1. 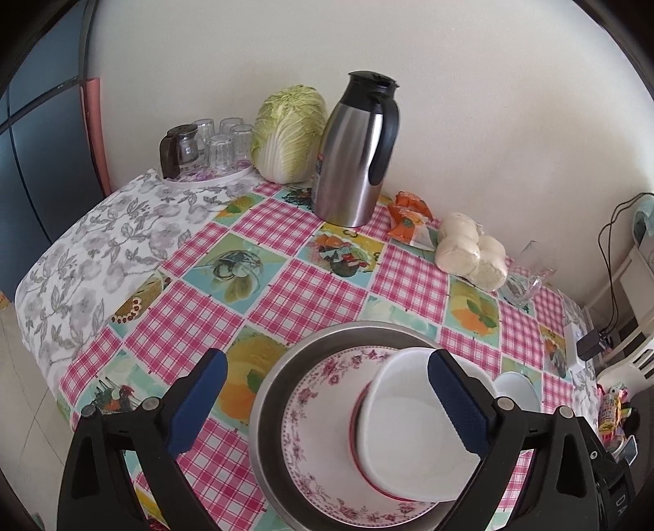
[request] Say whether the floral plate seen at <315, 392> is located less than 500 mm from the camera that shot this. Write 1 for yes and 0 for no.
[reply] 1
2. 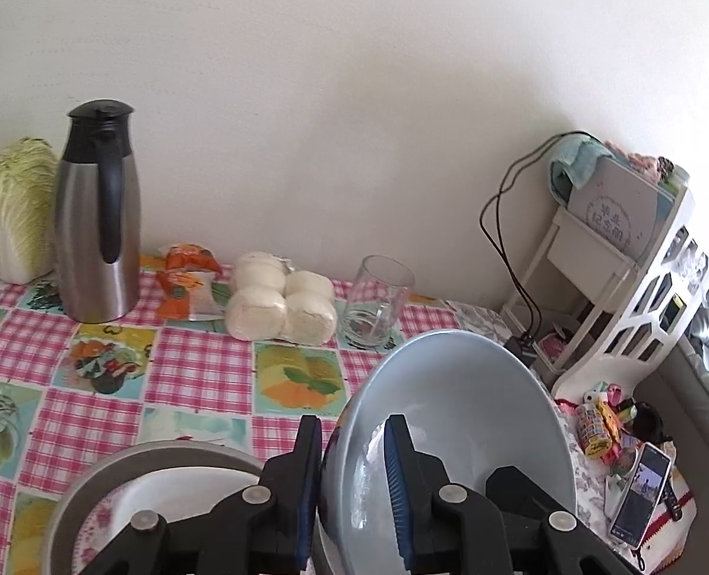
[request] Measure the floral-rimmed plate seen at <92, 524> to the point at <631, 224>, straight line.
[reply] That's roughly 811 mm.
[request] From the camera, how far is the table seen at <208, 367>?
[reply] It's about 395 mm away.
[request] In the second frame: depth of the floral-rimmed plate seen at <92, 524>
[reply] 169 mm.
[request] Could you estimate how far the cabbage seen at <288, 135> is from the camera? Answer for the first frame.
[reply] Around 387 mm.
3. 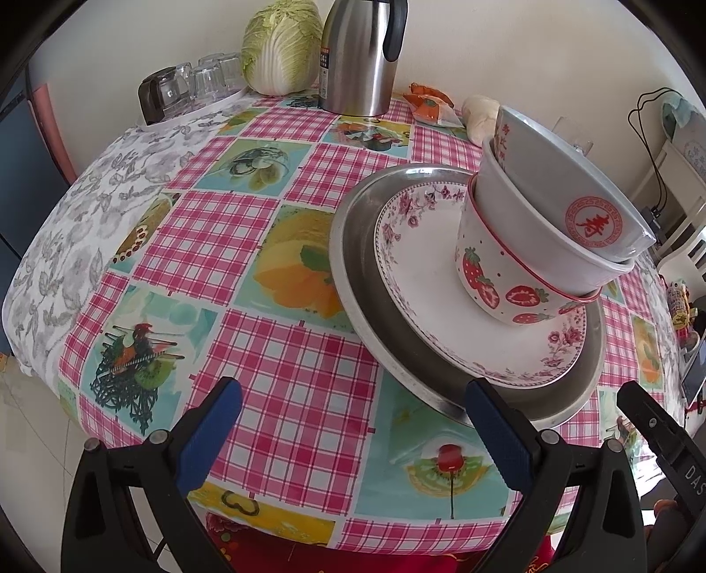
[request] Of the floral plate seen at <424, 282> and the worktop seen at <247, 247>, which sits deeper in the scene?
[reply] That's the worktop.
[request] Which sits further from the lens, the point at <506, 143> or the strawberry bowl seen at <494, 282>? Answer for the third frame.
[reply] That would be the strawberry bowl seen at <494, 282>.
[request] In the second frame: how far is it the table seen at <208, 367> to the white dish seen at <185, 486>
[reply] About 229 mm.
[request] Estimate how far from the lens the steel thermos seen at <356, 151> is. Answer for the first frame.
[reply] Depth: 344 mm.
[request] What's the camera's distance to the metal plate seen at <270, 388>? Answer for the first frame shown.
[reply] About 193 mm from the camera.
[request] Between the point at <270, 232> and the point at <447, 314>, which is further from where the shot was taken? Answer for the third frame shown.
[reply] Probably the point at <270, 232>.
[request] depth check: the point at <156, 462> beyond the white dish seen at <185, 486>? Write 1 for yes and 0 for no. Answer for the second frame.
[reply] 1
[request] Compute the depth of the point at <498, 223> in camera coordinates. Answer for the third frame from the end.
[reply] That's 493 mm.
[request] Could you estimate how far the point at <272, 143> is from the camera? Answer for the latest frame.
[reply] Close to 302 mm.
